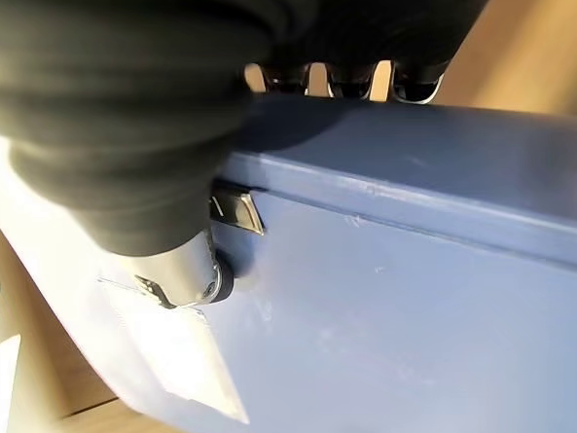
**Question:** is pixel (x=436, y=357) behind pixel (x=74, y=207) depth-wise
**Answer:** yes

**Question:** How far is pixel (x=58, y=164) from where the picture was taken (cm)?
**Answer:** 5.7

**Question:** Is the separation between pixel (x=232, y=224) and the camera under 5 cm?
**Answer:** no

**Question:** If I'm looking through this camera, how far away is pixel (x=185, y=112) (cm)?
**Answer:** 6.0

